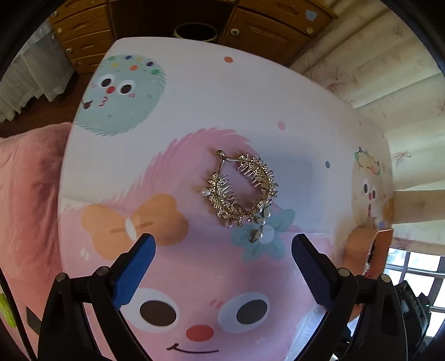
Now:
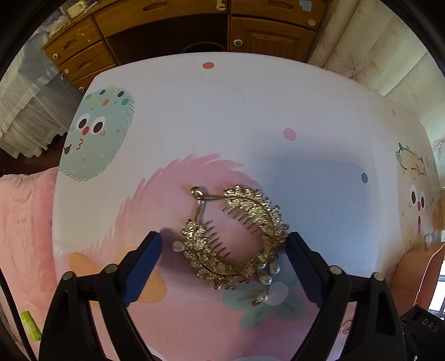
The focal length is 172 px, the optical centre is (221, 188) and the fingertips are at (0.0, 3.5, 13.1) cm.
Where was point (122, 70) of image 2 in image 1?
[148, 42]
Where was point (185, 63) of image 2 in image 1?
[210, 52]
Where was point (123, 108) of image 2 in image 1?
[154, 77]
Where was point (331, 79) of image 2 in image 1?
[316, 91]
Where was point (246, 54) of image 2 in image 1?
[257, 56]
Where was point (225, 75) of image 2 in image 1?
[242, 71]
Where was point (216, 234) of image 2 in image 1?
[230, 185]
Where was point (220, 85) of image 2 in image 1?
[237, 79]
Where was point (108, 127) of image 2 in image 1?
[138, 91]
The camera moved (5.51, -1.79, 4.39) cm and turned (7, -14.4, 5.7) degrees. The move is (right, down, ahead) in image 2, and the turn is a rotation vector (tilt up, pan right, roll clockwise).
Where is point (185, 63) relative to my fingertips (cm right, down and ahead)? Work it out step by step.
Match in image 1: (210, 52)
Lens distortion: noticeable, but triangulation still works here
Without the rotation = (210, 52) rotated by (-7, 14.4, -5.7) degrees = (241, 82)
Shift in x = 241 - 185 = 56 px
Pixels from centre = 241 - 221 = 20 px
Depth = (focal length * move right - pixels from centre * move ahead) / shift = (172 * 5.51 - 20 * 4.39) / 56 = (947.72 - 87.8) / 56 = 859.92 / 56 = 15.4 cm
Right of the camera: about -4.1 cm
Down from the camera: about -14.2 cm
From the fingertips = (right, down, depth) - fingertips = (-4.1, -14.2, 15.4) - (0.0, 3.5, 13.1) = (-4.1, -17.7, 2.3) cm
If I closed now, would that point be between the fingertips? no
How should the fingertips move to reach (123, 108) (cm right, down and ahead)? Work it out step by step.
Match in image 1: (154, 77)
Lens distortion: noticeable, but triangulation still works here
Without the rotation = (154, 77) rotated by (-7, 14.4, -5.7) degrees = (195, 115)
Shift in x = 195 - 123 = 72 px
Pixels from centre = 195 - 221 = -26 px
Depth = (focal length * move right - pixels from centre * move ahead) / shift = (172 * 5.51 - (-26) * 4.39) / 72 = (947.72 - (-114.14)) / 72 = 1061.86 / 72 = 14.7 cm
Right of the camera: about -10.5 cm
Down from the camera: about -8.6 cm
From the fingertips = (right, down, depth) - fingertips = (-10.5, -8.6, 14.7) - (0.0, 3.5, 13.1) = (-10.5, -12.1, 1.6) cm
If I closed now, would that point be between the fingertips? no
